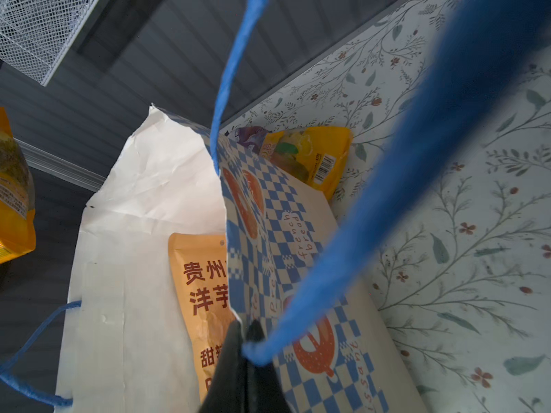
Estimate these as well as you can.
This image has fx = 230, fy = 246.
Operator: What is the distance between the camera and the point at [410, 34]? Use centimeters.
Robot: 42.2cm.
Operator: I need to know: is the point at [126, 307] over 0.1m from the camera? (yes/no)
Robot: Yes.
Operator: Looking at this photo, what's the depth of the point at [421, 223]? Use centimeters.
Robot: 32.4cm.
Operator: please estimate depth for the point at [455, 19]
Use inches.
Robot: 15.5in.
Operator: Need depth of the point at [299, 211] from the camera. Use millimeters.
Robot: 228mm.
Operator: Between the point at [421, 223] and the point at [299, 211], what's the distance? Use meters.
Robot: 0.189m.
